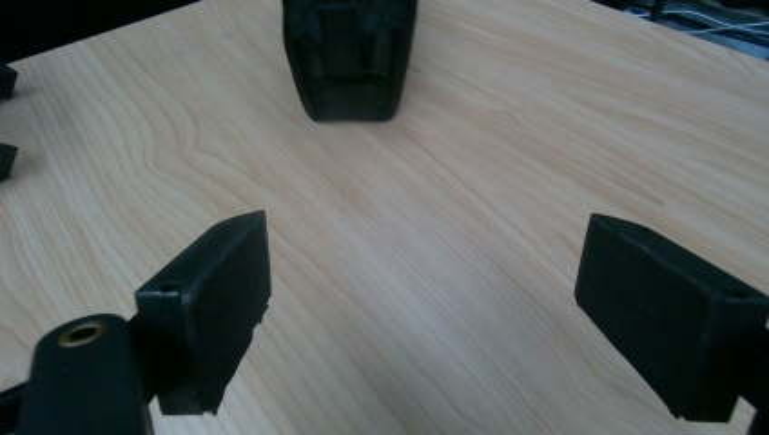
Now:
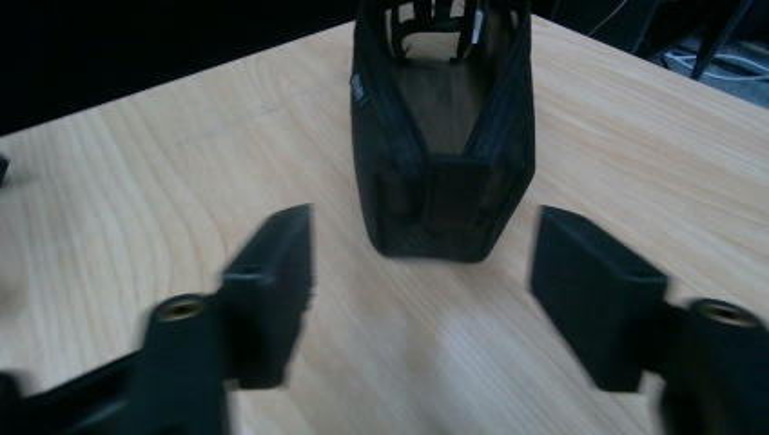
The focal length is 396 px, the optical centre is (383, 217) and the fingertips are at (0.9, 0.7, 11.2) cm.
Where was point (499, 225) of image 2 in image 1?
[396, 86]
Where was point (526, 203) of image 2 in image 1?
[429, 84]
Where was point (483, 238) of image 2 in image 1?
[385, 97]
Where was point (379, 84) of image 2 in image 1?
out of view
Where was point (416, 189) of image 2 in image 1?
[323, 48]
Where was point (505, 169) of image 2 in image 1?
[385, 29]
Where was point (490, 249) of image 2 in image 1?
[394, 110]
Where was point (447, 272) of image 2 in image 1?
[363, 129]
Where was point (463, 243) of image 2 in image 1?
[372, 104]
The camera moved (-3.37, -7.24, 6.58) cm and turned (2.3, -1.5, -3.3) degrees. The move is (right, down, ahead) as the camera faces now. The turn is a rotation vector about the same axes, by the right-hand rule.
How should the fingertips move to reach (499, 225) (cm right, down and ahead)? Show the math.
In image 1: (396, 86)
Lens distortion: small
With the camera's turn undone = (396, 86) rotated by (-2.3, 1.5, 3.3) degrees = (413, 104)
Disparity in y = 104 − 225 = -121 px
Pixels from centre = 104 − 217 = -113 px
Depth = (focal length × move down − pixels from centre × move ahead) / disparity = (396 × (-7.24) − (-113) × 6.58) / (-121) = (-2867.04 − (-743.54)) / (-121) = -2123.5 / (-121) = 17.5 cm
Right of the camera = (x − centre x) × depth / focal length = (499 − 383) × 17.5 / 396 = 5.1 cm
Down from the camera = (y − centre y) × depth / focal length = (225 − 217) × 17.5 / 396 = 0.4 cm
Offset = (right, down, depth) − fingertips = (5.1, 0.4, 17.5) − (0.9, 0.7, 11.2) = (4.2, -0.3, 6.3) cm
Between the fingers? no
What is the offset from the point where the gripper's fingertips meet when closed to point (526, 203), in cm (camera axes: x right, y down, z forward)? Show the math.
In image 1: (429, 84)
Lens distortion: small
With the camera's turn undone = (429, 84) rotated by (-2.3, 1.5, 3.3) degrees = (446, 104)
Disparity in y = 104 − 203 = -99 px
Pixels from centre = 104 − 217 = -113 px
Depth = (focal length × move down − pixels from centre × move ahead) / disparity = (396 × (-7.24) − (-113) × 6.58) / (-99) = (-2867.04 − (-743.54)) / (-99) = -2123.5 / (-99) = 21.4 cm
Right of the camera = (x − centre x) × depth / focal length = (526 − 383) × 21.4 / 396 = 7.7 cm
Down from the camera = (y − centre y) × depth / focal length = (203 − 217) × 21.4 / 396 = -0.8 cm
Offset = (right, down, depth) − fingertips = (7.7, -0.8, 21.4) − (0.9, 0.7, 11.2) = (6.8, -1.5, 10.2) cm
Between the fingers? no
